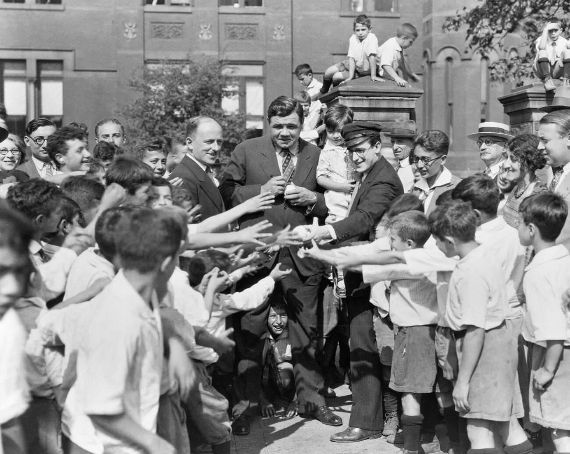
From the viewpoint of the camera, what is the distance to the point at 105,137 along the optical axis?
24.4 feet

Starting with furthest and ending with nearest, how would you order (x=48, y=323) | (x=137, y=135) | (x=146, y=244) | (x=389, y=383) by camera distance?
(x=137, y=135)
(x=389, y=383)
(x=48, y=323)
(x=146, y=244)

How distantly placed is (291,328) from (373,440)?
982mm

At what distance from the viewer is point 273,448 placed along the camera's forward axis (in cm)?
511

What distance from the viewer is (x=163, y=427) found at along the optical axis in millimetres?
3176

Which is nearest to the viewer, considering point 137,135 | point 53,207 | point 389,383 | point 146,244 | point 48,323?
point 146,244

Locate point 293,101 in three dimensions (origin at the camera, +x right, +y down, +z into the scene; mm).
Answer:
(67, -938, 5688)

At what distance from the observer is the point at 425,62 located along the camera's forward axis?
25.8m

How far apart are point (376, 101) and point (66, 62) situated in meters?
16.7

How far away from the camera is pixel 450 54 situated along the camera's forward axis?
25.3m

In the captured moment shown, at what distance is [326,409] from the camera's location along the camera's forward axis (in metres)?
5.57

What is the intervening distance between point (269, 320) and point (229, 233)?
1741 mm

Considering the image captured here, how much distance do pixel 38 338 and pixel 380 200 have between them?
2733 millimetres

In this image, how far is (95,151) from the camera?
6750 mm

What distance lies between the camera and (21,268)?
8.37ft

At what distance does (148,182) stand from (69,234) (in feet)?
1.94

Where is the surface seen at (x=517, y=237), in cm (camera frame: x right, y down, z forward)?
(136, 6, 448)

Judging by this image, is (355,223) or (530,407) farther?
(355,223)

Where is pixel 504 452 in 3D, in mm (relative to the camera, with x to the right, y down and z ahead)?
(1257, 1287, 4371)

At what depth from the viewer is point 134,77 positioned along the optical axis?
23641 mm

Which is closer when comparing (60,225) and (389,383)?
(60,225)

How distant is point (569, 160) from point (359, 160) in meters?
1.40
